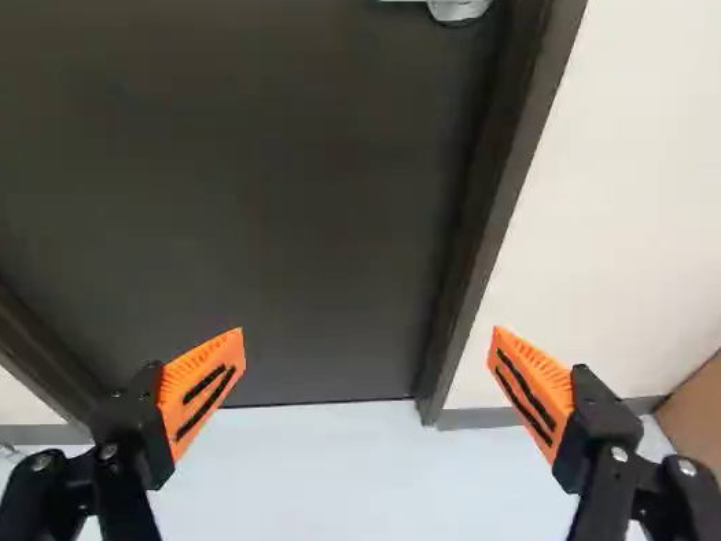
pixel <363, 261>/pixel <105, 69> farther from lens = pixel <363, 261>
the shut door seen at <224, 151> range from camera = 486 mm
extra depth of pixel <438, 331> over pixel <543, 210> = 235 mm
pixel <573, 319> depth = 673 mm
pixel <613, 267> distance from the shut door seen at <224, 151> = 687 mm
pixel <161, 413> distance from viewpoint = 117 mm
pixel <613, 267> camera distance = 584 mm
